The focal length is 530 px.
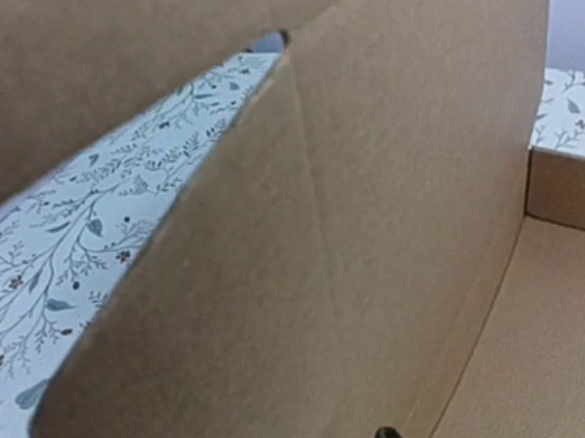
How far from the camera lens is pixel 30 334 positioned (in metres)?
0.374

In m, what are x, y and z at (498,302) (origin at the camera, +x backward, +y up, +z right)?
(-0.306, -0.052, 0.126)

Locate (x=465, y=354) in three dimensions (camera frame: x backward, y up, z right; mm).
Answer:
(-274, -75, 95)

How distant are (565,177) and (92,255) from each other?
37.6cm

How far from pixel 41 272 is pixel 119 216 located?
9.0cm

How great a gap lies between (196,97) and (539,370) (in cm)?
50.9

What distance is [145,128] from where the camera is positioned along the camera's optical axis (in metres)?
0.601

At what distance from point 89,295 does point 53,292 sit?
3.7 cm

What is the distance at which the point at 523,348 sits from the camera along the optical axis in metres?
0.281

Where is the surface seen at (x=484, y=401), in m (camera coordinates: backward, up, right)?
(-0.265, -0.100, 0.104)

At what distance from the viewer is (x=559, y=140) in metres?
0.440

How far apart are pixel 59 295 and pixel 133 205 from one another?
4.61 inches

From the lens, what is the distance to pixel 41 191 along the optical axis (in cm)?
53.6

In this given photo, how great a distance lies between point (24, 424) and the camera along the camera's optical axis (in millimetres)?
309

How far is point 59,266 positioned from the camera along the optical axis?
43.3cm

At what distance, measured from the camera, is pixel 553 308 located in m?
0.294

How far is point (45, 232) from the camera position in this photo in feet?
1.562
